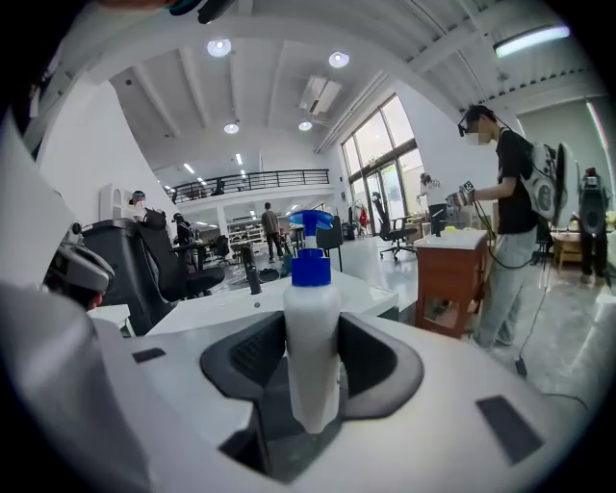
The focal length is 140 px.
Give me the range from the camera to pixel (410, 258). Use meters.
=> ~2.11 m.
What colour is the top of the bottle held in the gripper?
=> The top of the bottle is blue.
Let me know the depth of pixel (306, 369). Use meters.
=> ~0.09 m.
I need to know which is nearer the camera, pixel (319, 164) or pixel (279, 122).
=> Pixel (279, 122).
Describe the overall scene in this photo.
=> A gripper holds a pump bottle in the foreground of a bright, high-ceilinged indoor space with white walls and tall windows. Several people are around the room, including one at the right wearing a backpack-like device with cables beside a small reddish-brown stand. Office chairs, desks and an upper level with a railing can be seen in the background.
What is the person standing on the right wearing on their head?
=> A dark cap
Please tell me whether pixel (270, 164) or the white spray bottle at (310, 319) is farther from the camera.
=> Pixel (270, 164).
